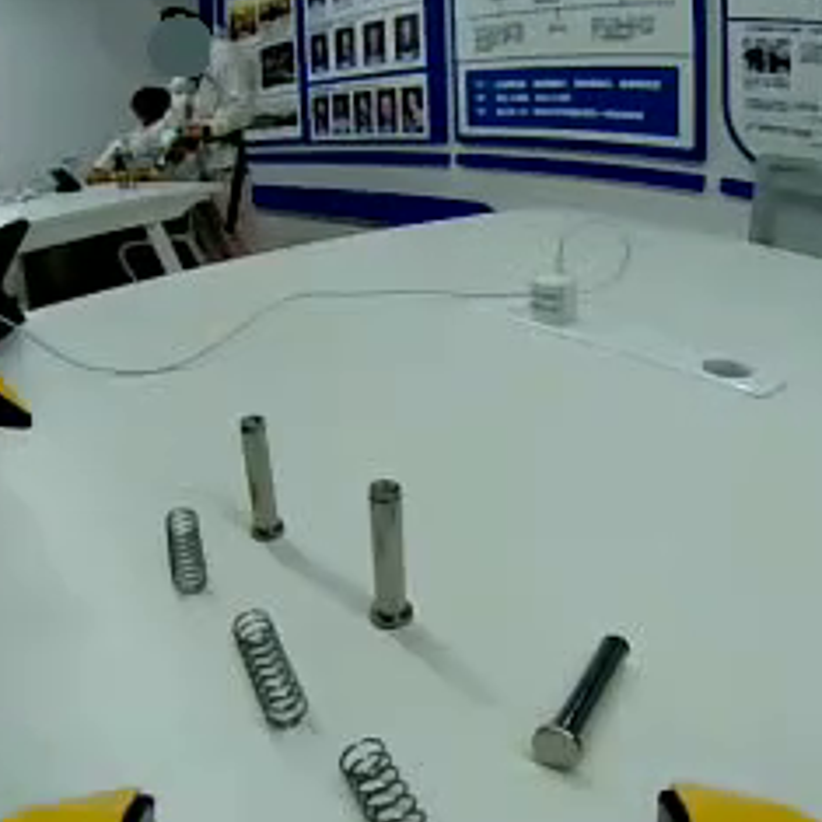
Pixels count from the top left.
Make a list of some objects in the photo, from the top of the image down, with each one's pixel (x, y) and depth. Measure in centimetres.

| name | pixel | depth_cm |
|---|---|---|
| white power adapter | [550, 295] | 60.7 |
| white power strip | [739, 376] | 51.1 |
| metal pin | [267, 522] | 33.9 |
| metal spring | [187, 554] | 31.3 |
| metal pin | [390, 606] | 27.9 |
| metal spring | [278, 687] | 24.0 |
| metal pin | [557, 743] | 21.0 |

